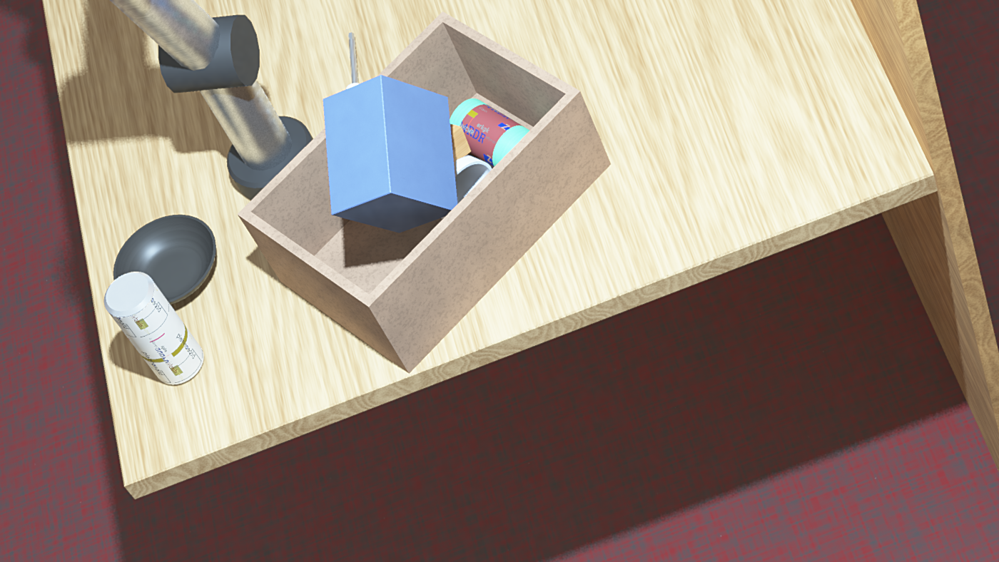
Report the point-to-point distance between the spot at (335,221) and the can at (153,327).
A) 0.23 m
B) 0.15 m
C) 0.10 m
A
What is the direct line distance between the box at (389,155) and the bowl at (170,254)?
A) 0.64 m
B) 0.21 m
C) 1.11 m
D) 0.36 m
D
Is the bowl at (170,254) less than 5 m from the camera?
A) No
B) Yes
B
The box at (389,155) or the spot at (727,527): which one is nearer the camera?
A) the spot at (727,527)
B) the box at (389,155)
B
